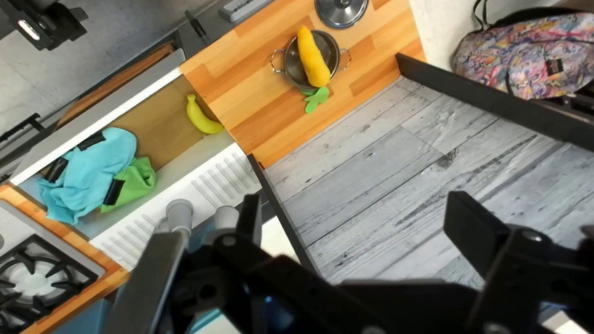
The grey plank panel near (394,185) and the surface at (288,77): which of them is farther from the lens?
surface at (288,77)
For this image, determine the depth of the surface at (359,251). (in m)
0.420
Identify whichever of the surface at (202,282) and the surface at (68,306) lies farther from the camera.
surface at (68,306)
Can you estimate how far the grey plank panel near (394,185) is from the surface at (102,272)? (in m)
0.556
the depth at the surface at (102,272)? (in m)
0.641
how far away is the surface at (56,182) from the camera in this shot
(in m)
0.605
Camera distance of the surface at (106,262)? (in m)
0.646
